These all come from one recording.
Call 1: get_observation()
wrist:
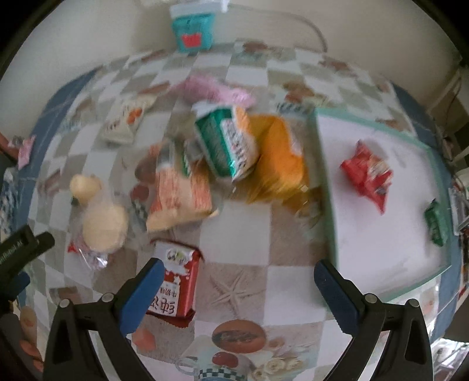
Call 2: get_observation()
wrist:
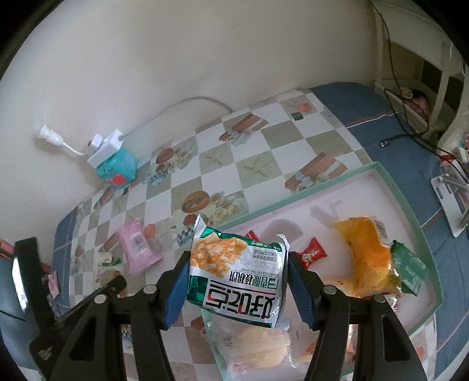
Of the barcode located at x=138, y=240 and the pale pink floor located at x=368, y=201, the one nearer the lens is the pale pink floor.
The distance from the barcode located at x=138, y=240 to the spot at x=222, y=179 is 17.4 centimetres.
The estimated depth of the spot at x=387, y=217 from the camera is 18.5 centimetres.
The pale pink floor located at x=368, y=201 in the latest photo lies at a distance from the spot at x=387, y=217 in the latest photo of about 3.9 centimetres.
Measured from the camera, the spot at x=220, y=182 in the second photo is 29.9 centimetres away.
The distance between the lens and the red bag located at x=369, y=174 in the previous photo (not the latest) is 15.0 centimetres.
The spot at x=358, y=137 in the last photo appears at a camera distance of 25.3 centimetres.
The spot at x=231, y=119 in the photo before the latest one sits 13.6 centimetres from the camera.
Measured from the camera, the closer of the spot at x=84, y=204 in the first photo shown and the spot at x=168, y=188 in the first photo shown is the spot at x=168, y=188 in the first photo shown.
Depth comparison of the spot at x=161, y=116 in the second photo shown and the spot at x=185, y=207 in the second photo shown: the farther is the spot at x=161, y=116 in the second photo shown.
